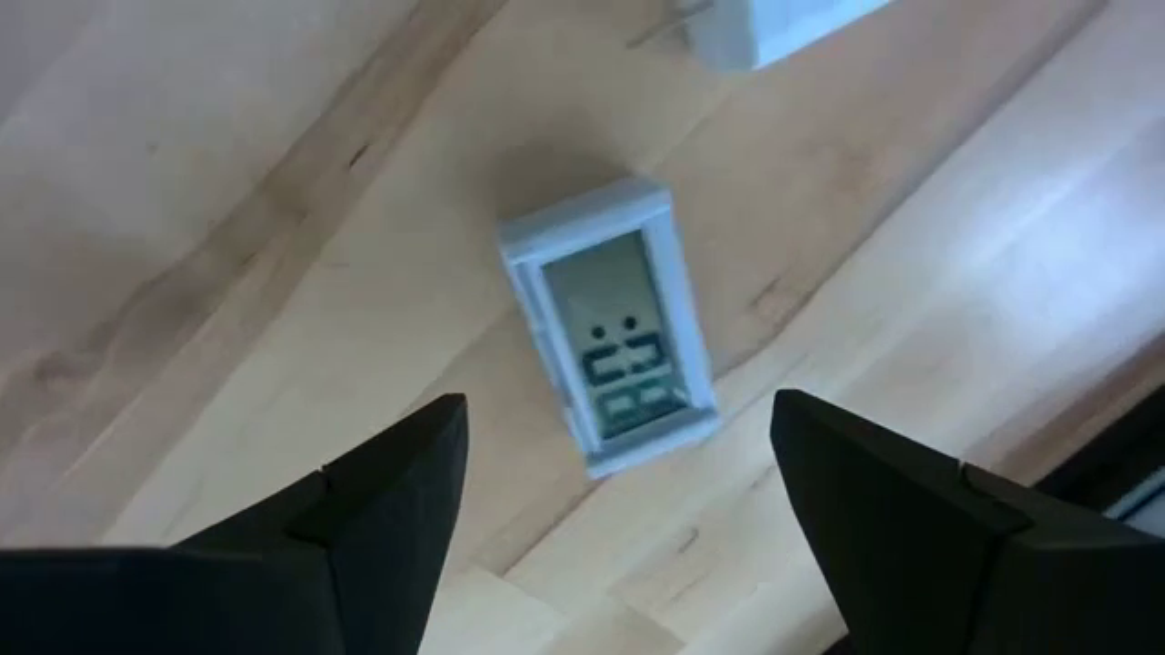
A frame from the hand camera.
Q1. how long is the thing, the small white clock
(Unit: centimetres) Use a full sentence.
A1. A ruler laid along the small white clock would read about 6.1cm.

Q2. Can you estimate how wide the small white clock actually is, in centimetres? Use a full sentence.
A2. The small white clock measures 3.5cm across.

